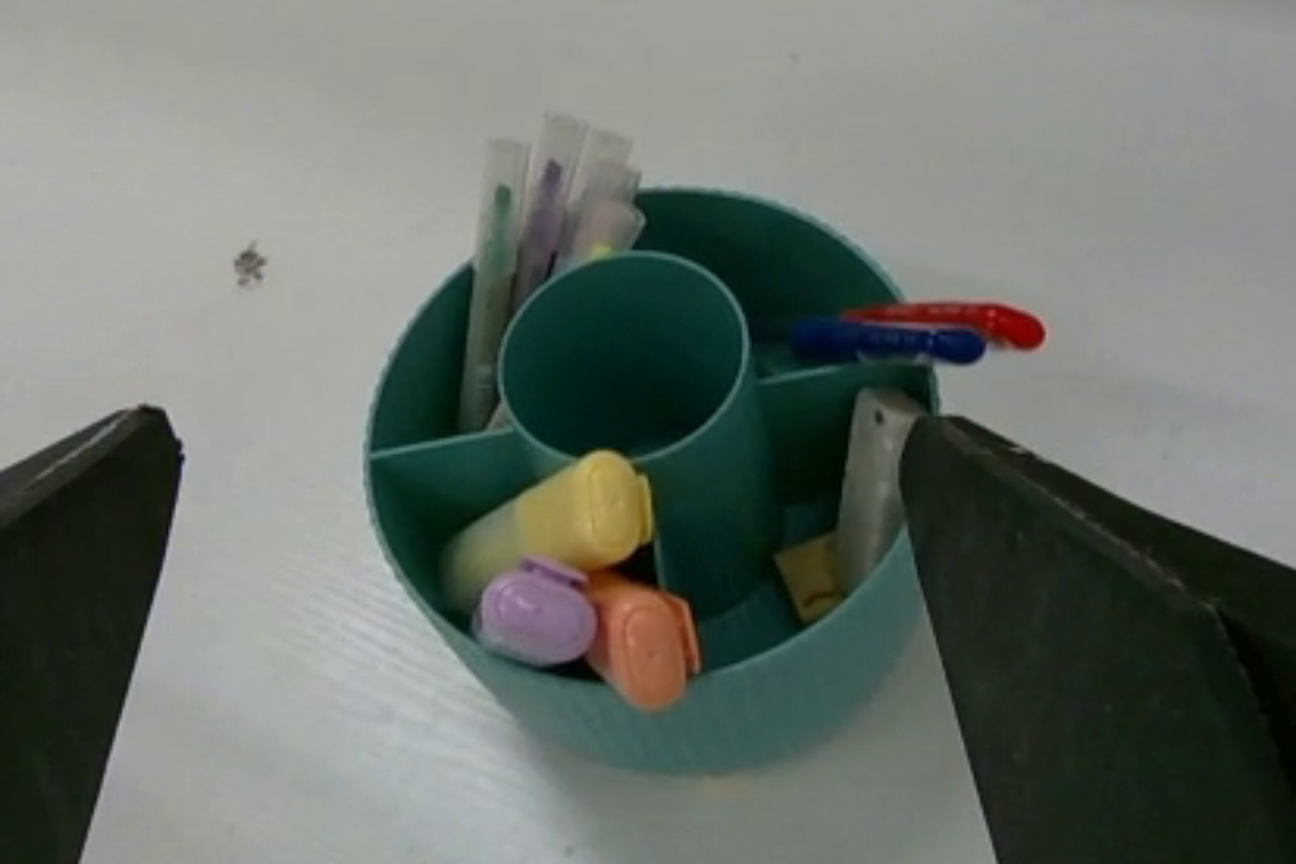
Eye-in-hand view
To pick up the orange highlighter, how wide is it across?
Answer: 2.1 centimeters
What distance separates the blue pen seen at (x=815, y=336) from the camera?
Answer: 31.6 centimeters
